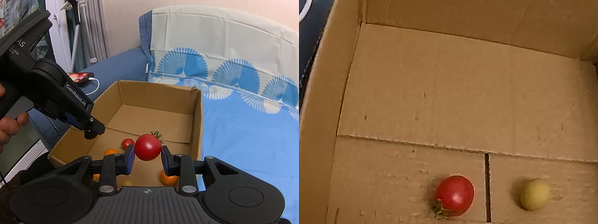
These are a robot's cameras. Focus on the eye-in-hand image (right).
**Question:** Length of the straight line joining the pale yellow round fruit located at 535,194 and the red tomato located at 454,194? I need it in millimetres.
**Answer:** 70 millimetres

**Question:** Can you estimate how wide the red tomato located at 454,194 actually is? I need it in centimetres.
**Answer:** 3.3 centimetres

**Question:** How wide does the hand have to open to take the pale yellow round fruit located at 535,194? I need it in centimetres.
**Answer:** 2.8 centimetres

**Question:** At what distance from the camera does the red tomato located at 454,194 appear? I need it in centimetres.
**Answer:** 30.3 centimetres

